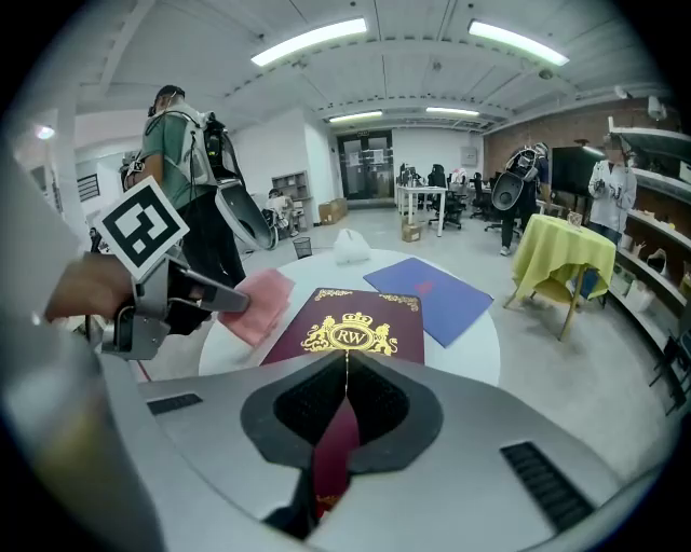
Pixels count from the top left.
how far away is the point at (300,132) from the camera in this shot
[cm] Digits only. 283.0
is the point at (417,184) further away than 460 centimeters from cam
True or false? false
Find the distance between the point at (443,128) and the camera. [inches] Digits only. 139.0
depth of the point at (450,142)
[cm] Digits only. 366.2
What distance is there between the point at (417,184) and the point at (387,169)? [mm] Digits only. 2856
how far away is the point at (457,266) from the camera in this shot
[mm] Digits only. 1610
